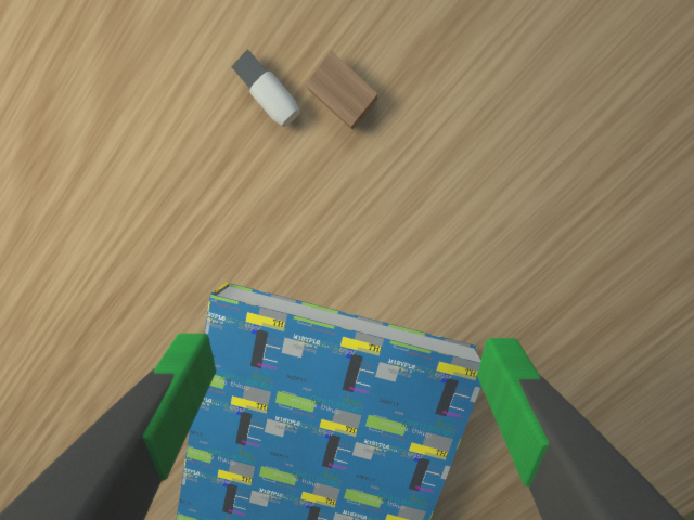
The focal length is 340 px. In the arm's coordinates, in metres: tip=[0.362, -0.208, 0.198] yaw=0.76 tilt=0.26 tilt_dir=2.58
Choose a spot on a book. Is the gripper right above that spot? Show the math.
Book: at (322, 414)
Going straight down, the gripper lands at: (359, 272)
Offset right in the image ≈ -0.020 m
Offset up in the image ≈ -0.087 m
Image right, in the arm's axes = (cos(yaw), sin(yaw)) = (cos(0.76), sin(0.76)) = (0.725, 0.689)
Image up, in the arm's axes = (-sin(yaw), cos(yaw)) = (-0.689, 0.725)
Move = offset right × image right + offset up × image up = -0.020 × (0.725, 0.689) + (-0.087) × (-0.689, 0.725) = (0.045, -0.077) m
Target = tip + move = (0.362, -0.208) + (0.045, -0.077) = (0.407, -0.285) m
Distance to move = √(0.045² + (-0.077)²) = 0.089 m
Lined up (within 0.02 m)? 0.089 ≥ 0.02, so no
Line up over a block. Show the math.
Block: at (342, 90)
Going straight down, the gripper lands at: (359, 272)
Offset right in the image ≈ -0.010 m
Offset up in the image ≈ 0.104 m
Image right, in the arm's axes = (cos(yaw), sin(yaw)) = (cos(0.76), sin(0.76)) = (0.725, 0.689)
Image up, in the arm's axes = (-sin(yaw), cos(yaw)) = (-0.689, 0.725)
Move = offset right × image right + offset up × image up = -0.010 × (0.725, 0.689) + 0.104 × (-0.689, 0.725) = (-0.079, 0.069) m
Target = tip + move = (0.362, -0.208) + (-0.079, 0.069) = (0.283, -0.139) m
Distance to move = √((-0.079)² + 0.069²) = 0.105 m
Lined up already (within 0.02 m)? 0.105 ≥ 0.02, so no
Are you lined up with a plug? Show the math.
Plug: at (267, 89)
Going straight down, the gripper lands at: (359, 272)
Offset right in the image ≈ -0.051 m
Offset up in the image ≈ 0.104 m
Image right, in the arm's axes = (cos(yaw), sin(yaw)) = (cos(0.76), sin(0.76)) = (0.725, 0.689)
Image up, in the arm's axes = (-sin(yaw), cos(yaw)) = (-0.689, 0.725)
Move = offset right × image right + offset up × image up = -0.051 × (0.725, 0.689) + 0.104 × (-0.689, 0.725) = (-0.109, 0.040) m
Target = tip + move = (0.362, -0.208) + (-0.109, 0.040) = (0.253, -0.168) m
Distance to move = √((-0.109)² + 0.040²) = 0.116 m
Lined up (within 0.02 m)? 0.116 ≥ 0.02, so no
